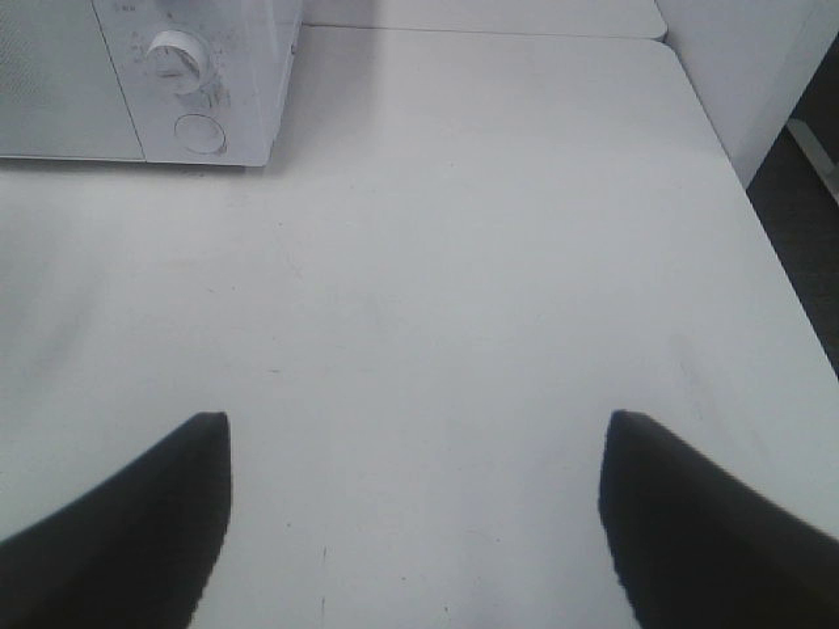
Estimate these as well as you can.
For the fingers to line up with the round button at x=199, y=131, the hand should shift 0.153 m left.
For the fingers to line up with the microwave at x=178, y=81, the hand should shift 0.151 m left.
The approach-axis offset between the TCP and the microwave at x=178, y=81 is 0.358 m.
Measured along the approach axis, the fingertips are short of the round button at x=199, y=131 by 0.397 m.
